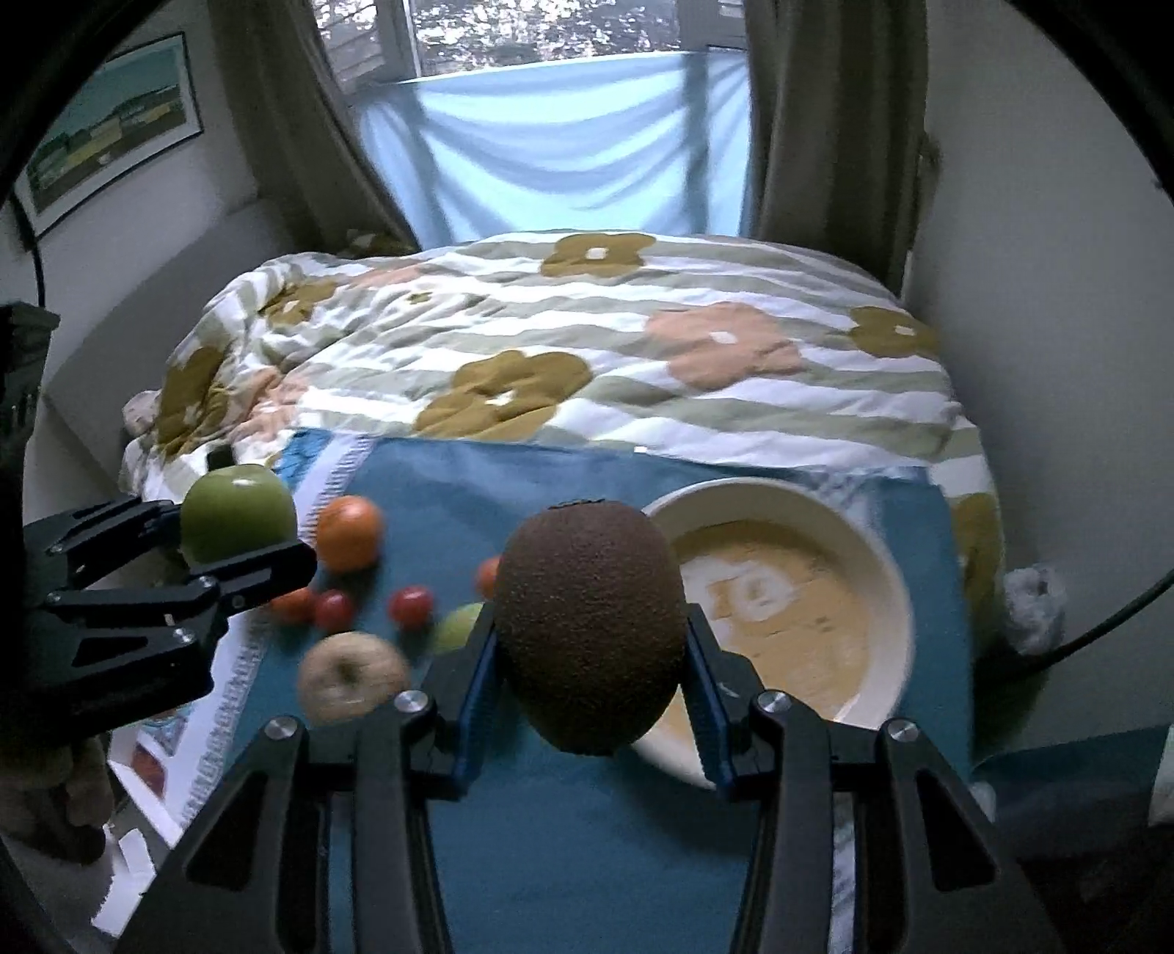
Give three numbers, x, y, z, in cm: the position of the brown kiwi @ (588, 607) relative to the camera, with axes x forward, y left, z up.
(8.8, 0.0, -2.1)
